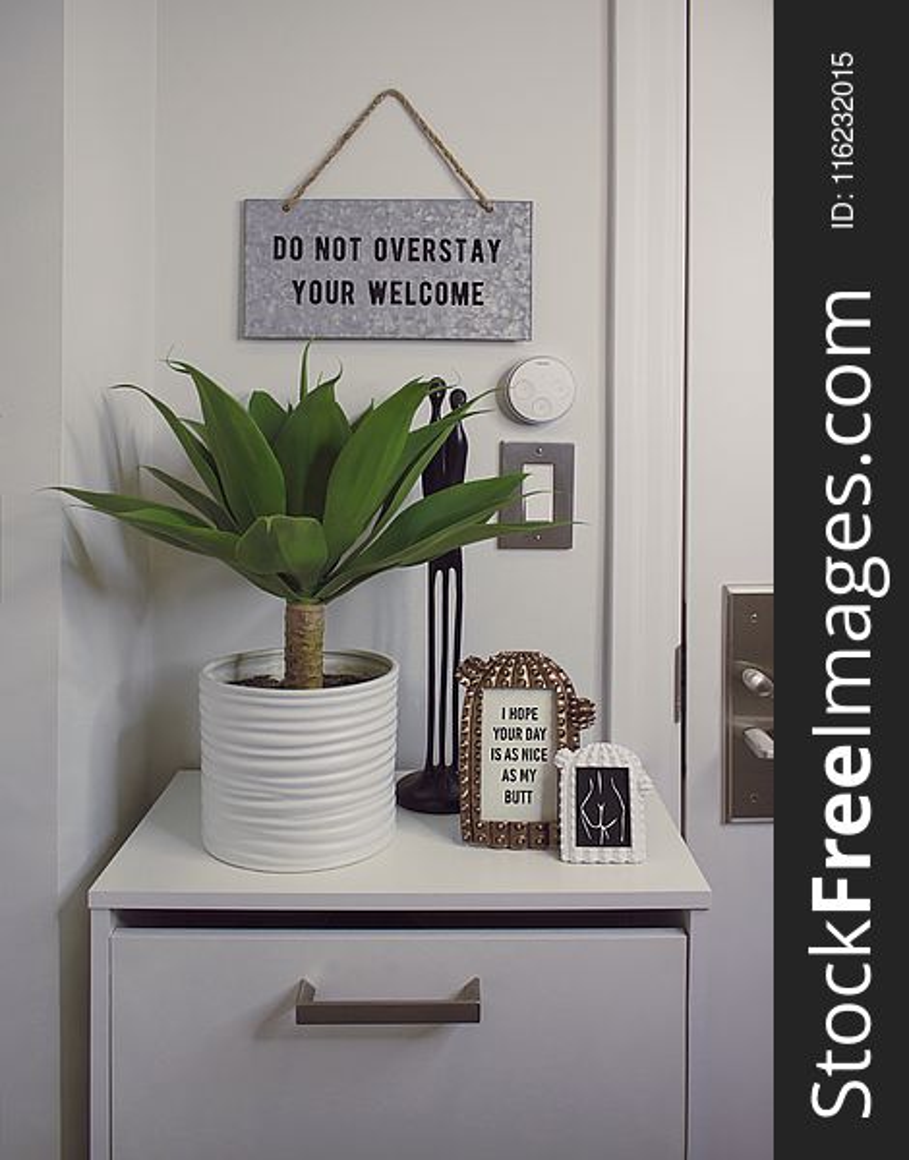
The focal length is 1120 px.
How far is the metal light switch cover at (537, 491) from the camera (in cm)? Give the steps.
Opposite edges: (535, 442), (535, 550)
Real span ~ 12.9 cm
Apparent span = 550 - 442 = 108 px
Distance from the camera = focal length * real span / apparent span = 1120 * 12.9 / 108 = 133.8 cm
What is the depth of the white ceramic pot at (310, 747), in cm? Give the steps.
Opposite edges: (281, 650), (281, 873)
Real span ~ 20.6 cm
Apparent span = 873 - 650 = 223 px
Distance from the camera = focal length * real span / apparent span = 1120 * 20.6 / 223 = 103.5 cm
